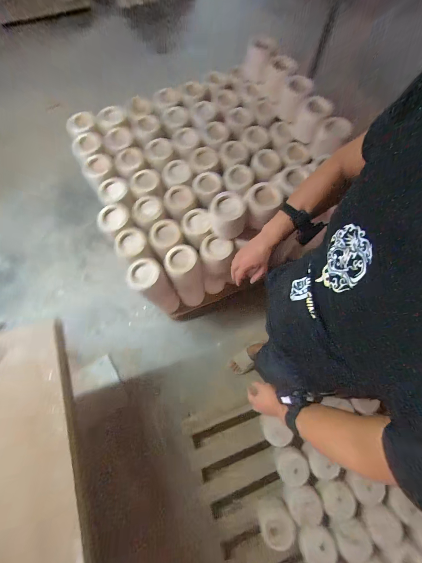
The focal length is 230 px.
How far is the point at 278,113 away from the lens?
103.7cm

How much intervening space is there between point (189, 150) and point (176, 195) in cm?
22.2

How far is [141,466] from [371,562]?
951 millimetres

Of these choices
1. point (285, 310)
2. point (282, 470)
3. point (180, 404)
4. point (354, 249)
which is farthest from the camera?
point (180, 404)

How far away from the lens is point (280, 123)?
0.96m

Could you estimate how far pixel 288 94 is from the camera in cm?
95.9

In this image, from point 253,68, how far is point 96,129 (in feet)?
2.25

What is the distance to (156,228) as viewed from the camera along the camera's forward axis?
2.924ft

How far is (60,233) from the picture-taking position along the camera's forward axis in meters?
1.45

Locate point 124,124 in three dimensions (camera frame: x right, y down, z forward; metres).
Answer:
(-0.356, -0.649, 0.961)

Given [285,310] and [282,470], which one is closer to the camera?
[285,310]

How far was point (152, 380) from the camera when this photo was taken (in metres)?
1.24

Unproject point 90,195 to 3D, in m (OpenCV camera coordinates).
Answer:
(-0.686, -0.487, 1.326)

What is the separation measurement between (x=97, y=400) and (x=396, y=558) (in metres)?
1.35

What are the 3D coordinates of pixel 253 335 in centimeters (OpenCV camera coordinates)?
(23.1, 29.2, 126.0)

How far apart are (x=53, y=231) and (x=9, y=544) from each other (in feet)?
4.49

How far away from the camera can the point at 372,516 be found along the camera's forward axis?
89.5 centimetres

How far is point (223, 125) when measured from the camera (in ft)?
3.31

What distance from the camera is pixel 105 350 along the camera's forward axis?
1.27 m

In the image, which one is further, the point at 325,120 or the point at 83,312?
the point at 83,312

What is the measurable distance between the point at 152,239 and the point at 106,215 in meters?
0.23

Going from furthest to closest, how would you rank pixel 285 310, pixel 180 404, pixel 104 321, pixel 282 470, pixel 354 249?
pixel 104 321 > pixel 180 404 > pixel 282 470 > pixel 285 310 > pixel 354 249

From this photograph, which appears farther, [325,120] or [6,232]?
[6,232]
